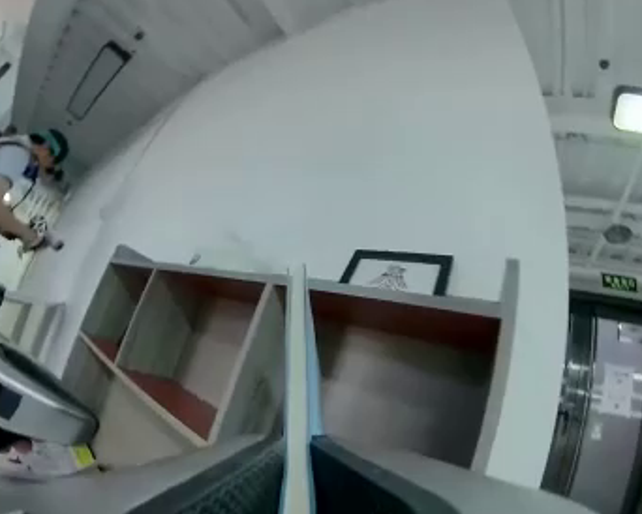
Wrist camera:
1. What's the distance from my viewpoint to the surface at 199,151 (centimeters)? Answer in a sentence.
The camera sees the surface at 199,151 at a depth of 106.1 cm.
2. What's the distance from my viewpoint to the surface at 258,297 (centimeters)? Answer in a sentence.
The camera sees the surface at 258,297 at a depth of 43.2 cm.
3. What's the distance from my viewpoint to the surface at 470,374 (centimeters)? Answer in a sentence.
The camera sees the surface at 470,374 at a depth of 29.8 cm.
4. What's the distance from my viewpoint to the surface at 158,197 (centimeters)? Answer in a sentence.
The camera sees the surface at 158,197 at a depth of 104.4 cm.
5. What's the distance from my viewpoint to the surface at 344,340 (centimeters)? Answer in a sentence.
The camera sees the surface at 344,340 at a depth of 39.4 cm.
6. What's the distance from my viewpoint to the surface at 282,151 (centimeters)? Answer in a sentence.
The camera sees the surface at 282,151 at a depth of 74.0 cm.
